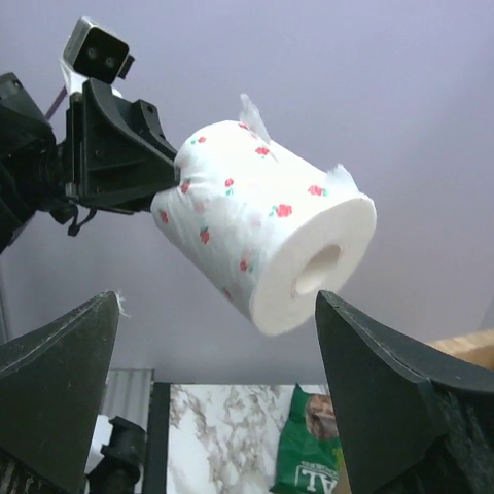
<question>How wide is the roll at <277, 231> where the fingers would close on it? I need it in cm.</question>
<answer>9.7 centimetres</answer>
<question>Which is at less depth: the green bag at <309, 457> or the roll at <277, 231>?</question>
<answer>the roll</answer>
